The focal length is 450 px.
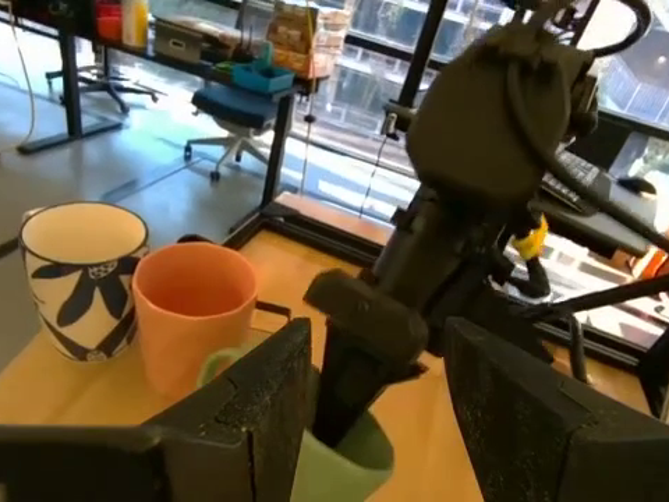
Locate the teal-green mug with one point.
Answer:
(356, 453)

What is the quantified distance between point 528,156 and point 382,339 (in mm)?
103

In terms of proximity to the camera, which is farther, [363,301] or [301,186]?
[301,186]

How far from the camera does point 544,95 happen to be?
0.202 metres

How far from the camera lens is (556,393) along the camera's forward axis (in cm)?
6.8

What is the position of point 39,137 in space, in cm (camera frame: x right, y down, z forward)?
(-177.9, -68.6, 270.7)

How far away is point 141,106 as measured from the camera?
11.596 feet

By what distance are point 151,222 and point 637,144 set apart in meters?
3.299

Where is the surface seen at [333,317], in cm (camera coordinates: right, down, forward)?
(0.0, 3.1, 21.1)

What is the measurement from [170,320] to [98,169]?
2.683m

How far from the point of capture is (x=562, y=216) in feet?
3.810

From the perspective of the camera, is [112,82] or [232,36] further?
[112,82]

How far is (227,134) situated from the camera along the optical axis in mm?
3270

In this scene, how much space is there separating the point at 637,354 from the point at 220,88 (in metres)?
2.707

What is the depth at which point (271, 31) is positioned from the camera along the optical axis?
7.572ft

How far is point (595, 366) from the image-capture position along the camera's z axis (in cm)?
77.4

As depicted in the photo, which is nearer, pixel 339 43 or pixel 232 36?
pixel 232 36

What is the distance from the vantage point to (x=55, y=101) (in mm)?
3189
